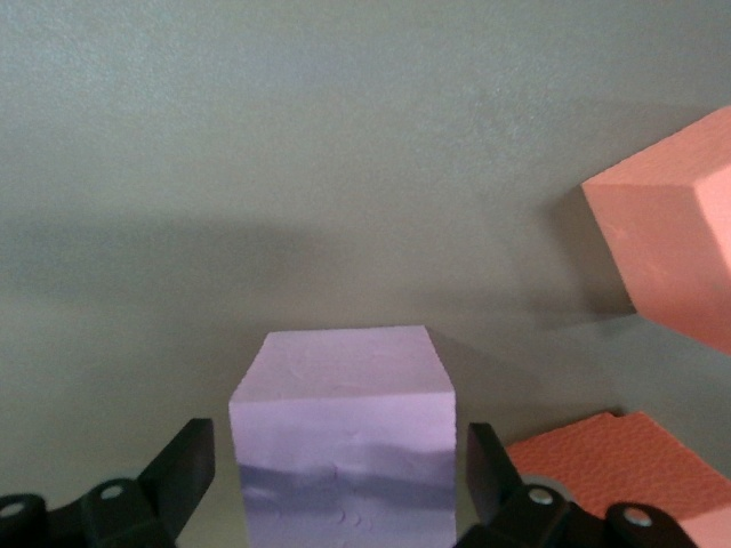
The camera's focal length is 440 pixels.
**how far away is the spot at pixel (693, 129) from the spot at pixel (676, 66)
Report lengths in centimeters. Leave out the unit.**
2.4

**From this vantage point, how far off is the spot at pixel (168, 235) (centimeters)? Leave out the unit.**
16.6

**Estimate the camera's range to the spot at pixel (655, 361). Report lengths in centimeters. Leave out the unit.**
18.5

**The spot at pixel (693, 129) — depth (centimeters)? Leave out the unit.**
15.8

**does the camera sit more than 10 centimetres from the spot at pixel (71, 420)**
yes

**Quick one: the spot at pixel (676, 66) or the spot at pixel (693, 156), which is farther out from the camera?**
spot at pixel (676, 66)

